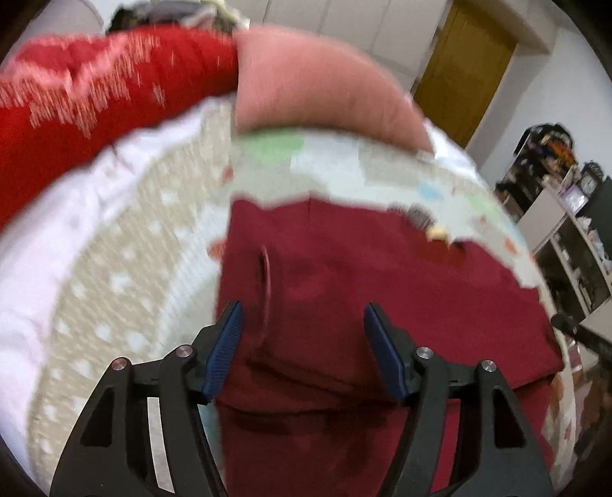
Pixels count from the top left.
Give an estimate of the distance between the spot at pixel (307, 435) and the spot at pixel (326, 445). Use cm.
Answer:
1.3 cm
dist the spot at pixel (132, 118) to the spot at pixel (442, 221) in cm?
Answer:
46.4 cm
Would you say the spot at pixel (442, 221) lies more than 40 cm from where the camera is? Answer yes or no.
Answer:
No
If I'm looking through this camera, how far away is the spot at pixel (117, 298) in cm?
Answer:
12.6 cm
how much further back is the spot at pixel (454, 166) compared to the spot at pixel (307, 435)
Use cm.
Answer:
42.2 cm
